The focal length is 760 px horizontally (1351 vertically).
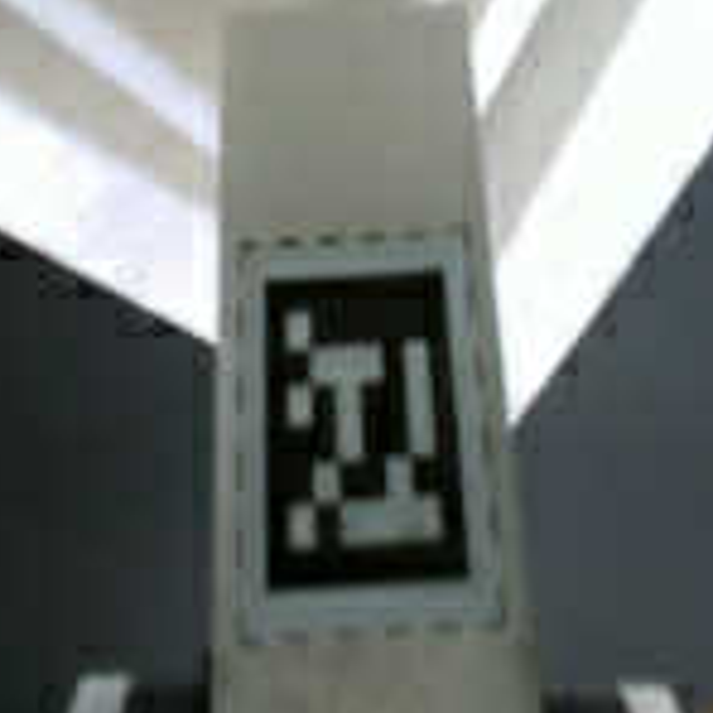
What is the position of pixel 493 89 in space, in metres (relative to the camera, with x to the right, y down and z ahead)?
(0.023, -0.026, 0.131)

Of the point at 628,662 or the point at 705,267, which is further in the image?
the point at 628,662

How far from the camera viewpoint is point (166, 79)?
0.118 meters

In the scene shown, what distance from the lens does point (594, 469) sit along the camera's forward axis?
8.56 inches

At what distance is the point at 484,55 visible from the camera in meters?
0.115

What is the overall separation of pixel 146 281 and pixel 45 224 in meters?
0.019

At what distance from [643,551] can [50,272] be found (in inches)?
6.93

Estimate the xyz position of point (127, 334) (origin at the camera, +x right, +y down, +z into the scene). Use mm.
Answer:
(-59, -3, 195)

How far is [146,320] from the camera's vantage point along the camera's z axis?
0.630 ft

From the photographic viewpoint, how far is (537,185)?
0.129 m

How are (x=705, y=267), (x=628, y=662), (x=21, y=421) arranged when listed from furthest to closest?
1. (x=628, y=662)
2. (x=21, y=421)
3. (x=705, y=267)

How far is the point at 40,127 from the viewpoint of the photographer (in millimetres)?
124

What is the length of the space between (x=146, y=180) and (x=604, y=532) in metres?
0.157

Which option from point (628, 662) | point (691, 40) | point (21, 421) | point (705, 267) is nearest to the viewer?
point (691, 40)

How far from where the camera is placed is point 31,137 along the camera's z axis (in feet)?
0.410

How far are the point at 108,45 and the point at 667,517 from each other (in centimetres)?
17.9

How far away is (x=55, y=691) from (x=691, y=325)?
0.240 m

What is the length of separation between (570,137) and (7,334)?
14.6 cm

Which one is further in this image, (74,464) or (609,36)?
(74,464)

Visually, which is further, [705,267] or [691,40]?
[705,267]

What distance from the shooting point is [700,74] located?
4.64 inches

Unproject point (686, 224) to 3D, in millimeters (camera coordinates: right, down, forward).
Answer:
(73, -17, 173)

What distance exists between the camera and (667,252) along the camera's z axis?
17.8 cm
